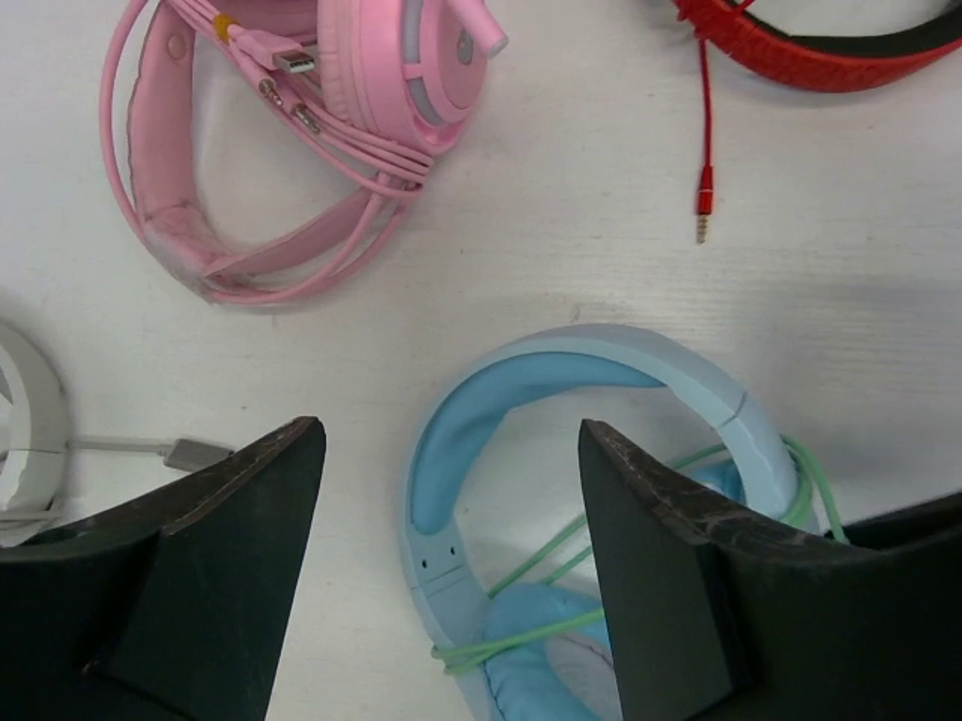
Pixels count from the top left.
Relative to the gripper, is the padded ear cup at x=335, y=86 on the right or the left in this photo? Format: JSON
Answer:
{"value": "left"}
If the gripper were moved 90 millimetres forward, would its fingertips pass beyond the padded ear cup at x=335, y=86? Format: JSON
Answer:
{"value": false}
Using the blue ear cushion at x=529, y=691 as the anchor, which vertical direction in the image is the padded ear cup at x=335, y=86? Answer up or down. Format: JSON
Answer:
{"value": "up"}
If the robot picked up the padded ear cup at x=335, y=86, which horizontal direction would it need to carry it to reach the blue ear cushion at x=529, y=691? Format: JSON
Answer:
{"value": "right"}
